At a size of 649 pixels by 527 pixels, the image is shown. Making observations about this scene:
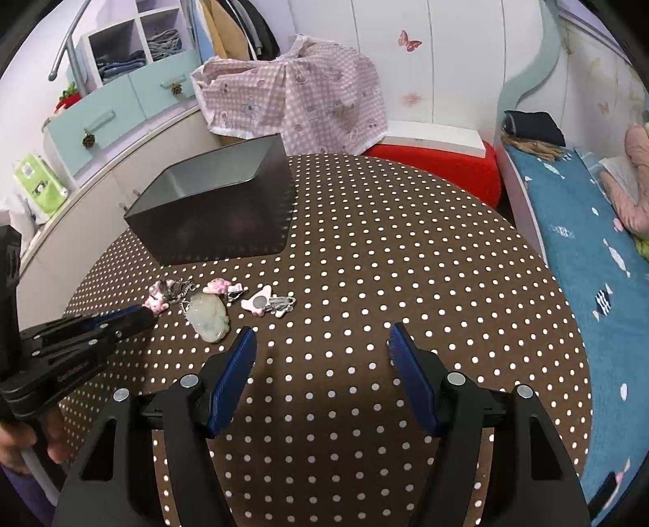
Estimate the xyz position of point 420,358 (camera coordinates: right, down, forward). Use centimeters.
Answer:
(3.9, 3.4, 8.7)

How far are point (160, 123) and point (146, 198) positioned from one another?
906mm

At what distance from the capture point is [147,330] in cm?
17.3

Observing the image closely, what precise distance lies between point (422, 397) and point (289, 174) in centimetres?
22.1

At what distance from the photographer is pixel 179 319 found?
0.18 meters

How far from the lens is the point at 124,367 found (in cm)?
15.3

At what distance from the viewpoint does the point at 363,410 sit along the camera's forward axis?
0.12m

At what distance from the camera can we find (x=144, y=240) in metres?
0.20

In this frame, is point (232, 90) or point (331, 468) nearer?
point (331, 468)

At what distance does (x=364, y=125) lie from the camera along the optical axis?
1.03m

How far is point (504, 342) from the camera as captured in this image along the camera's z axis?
0.12 m

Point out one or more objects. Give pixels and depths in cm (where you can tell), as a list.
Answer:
- red stool [442,166]: 102.0 cm
- blue sheet [576,227]
- pink checked cloth [296,93]: 65.2 cm
- jade pendant [209,318]: 15.8 cm
- white charm [262,302]: 16.5 cm
- box [219,207]: 16.6 cm

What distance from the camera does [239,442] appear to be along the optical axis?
0.11m

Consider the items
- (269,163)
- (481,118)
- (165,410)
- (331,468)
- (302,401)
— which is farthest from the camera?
(481,118)

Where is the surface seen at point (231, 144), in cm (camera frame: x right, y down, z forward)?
(-8.7, -12.5, 21.7)

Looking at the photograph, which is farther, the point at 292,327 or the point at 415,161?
the point at 415,161

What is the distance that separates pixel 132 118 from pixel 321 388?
3.577 feet

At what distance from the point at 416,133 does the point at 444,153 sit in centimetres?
18.3
